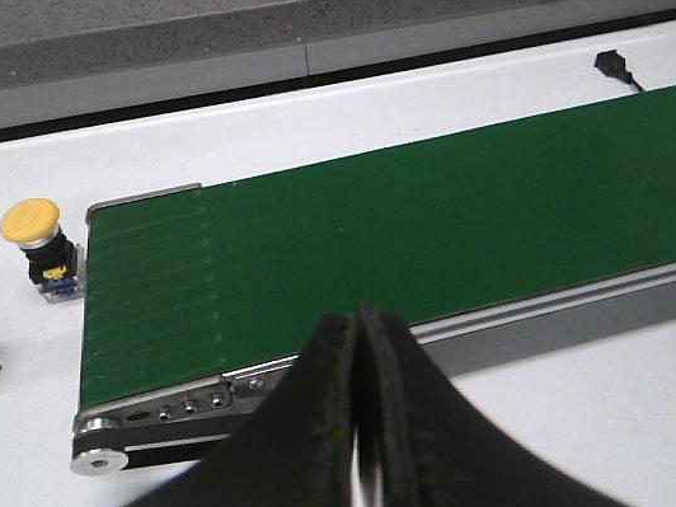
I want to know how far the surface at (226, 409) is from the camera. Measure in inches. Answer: about 13.9 in
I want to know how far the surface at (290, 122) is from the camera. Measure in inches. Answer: about 23.0 in
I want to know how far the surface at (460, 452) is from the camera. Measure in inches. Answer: about 2.7 in
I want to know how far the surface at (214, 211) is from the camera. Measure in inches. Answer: about 16.8 in
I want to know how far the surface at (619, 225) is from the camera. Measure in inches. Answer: about 15.4 in
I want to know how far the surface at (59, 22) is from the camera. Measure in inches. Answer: about 21.3 in
